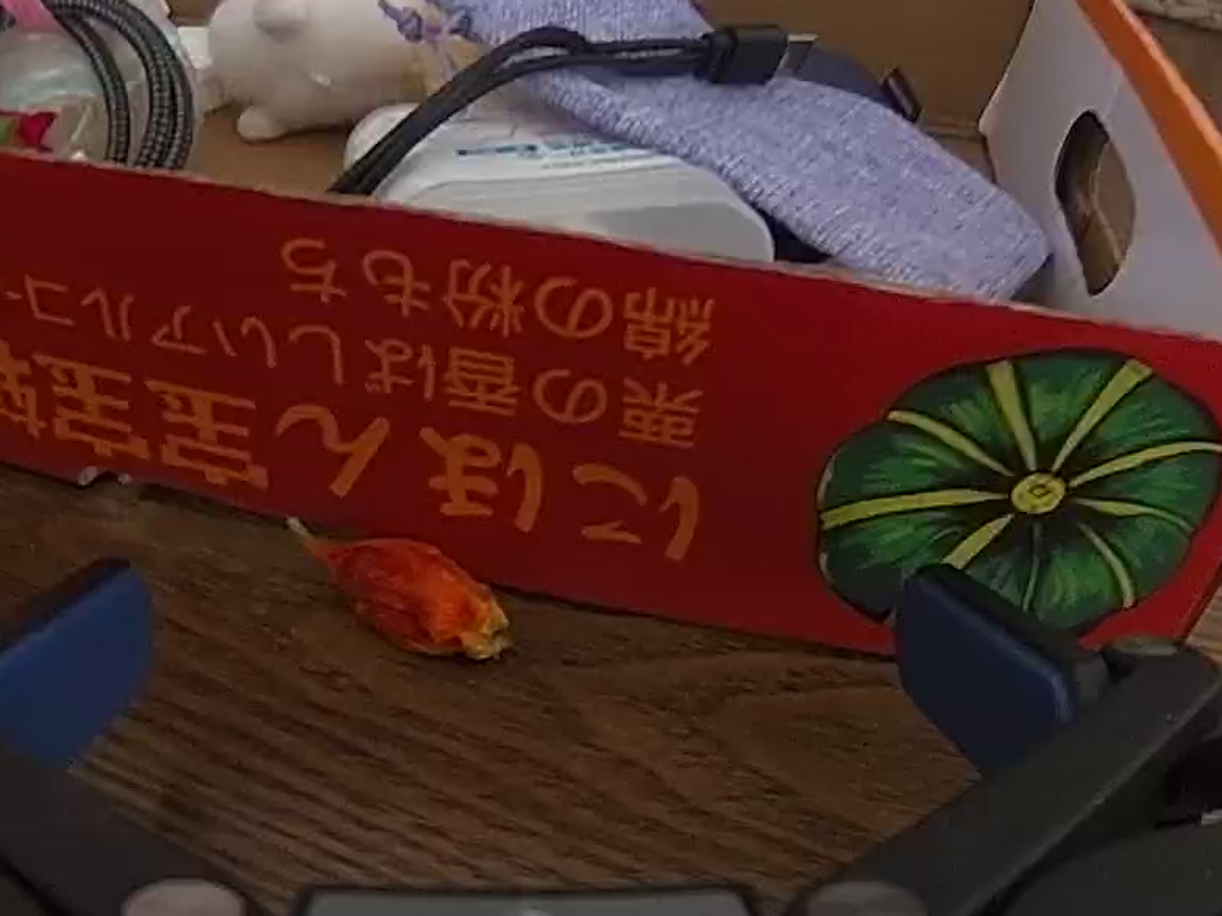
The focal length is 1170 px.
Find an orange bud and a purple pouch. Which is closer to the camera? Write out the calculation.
Orange bud: at (417, 592), depth ~ 17.5 cm
Purple pouch: at (835, 172), depth ~ 23.0 cm
Comparison: 17.5 < 23.0
Closer to the camera: orange bud
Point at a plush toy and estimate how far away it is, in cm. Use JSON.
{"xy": [308, 42], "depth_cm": 30.7}
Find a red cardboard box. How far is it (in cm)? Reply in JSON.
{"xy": [464, 372], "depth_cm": 16.1}
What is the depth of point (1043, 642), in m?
0.095
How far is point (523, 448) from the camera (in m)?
0.167
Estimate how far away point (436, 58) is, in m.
0.281
